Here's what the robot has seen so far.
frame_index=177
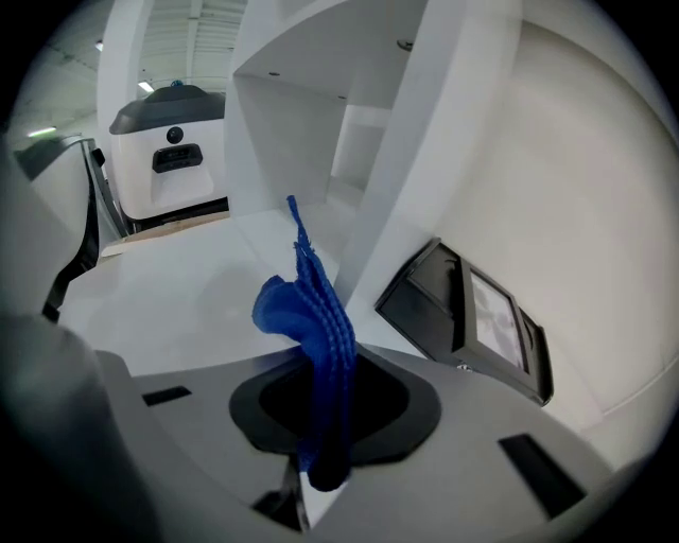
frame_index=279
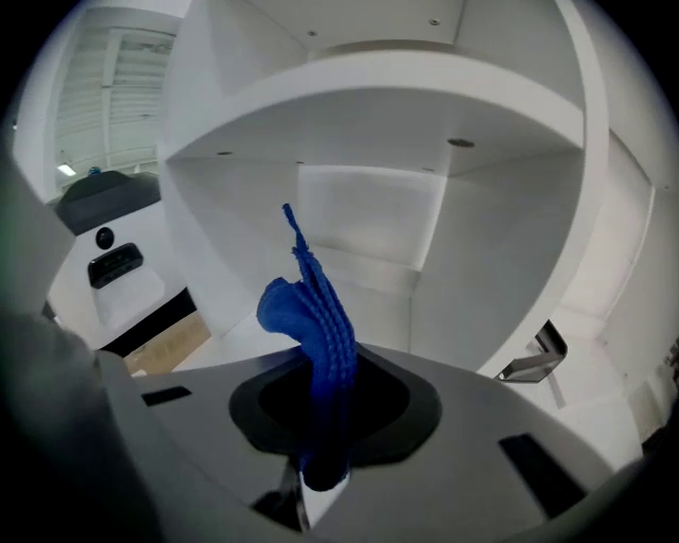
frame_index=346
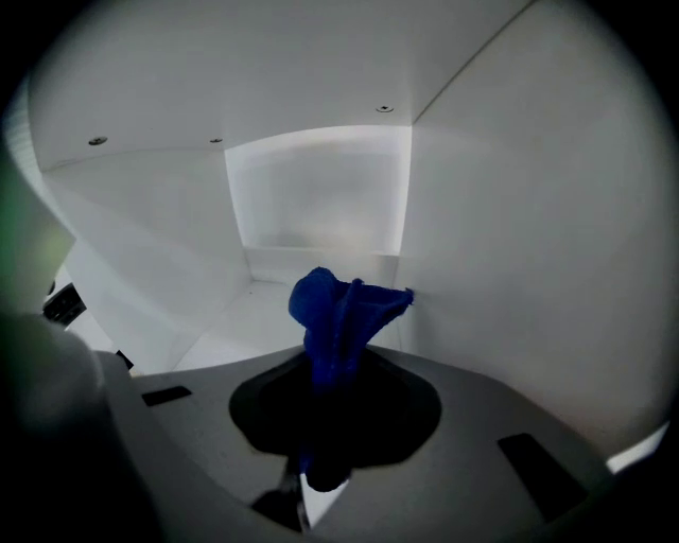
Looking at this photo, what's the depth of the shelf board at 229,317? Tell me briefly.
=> Looks like 20.3 cm.
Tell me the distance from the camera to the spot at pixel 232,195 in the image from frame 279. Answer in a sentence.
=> It's 17.0 cm away.
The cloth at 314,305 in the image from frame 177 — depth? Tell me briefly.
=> Close to 9.6 cm.
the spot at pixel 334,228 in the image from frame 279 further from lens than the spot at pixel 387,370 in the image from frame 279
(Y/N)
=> Y
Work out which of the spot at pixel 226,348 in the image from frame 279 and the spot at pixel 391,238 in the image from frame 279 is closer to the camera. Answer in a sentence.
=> The spot at pixel 226,348 in the image from frame 279 is closest.
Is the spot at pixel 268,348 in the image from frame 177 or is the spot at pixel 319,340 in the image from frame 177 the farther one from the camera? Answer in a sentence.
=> I'd go with the spot at pixel 268,348 in the image from frame 177.
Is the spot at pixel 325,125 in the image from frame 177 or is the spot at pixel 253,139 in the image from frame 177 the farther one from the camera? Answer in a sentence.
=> The spot at pixel 325,125 in the image from frame 177 is further away.
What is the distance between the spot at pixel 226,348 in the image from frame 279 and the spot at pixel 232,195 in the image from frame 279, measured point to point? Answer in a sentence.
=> They're about 21.1 cm apart.
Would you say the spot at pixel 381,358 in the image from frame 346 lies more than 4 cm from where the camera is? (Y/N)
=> Y
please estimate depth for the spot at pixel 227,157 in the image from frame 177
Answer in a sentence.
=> That's 19.0 cm.
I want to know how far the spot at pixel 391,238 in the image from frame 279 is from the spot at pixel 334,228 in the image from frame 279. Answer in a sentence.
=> It comes to 11.7 cm.
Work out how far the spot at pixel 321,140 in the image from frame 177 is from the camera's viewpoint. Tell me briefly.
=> Approximately 27.0 cm.
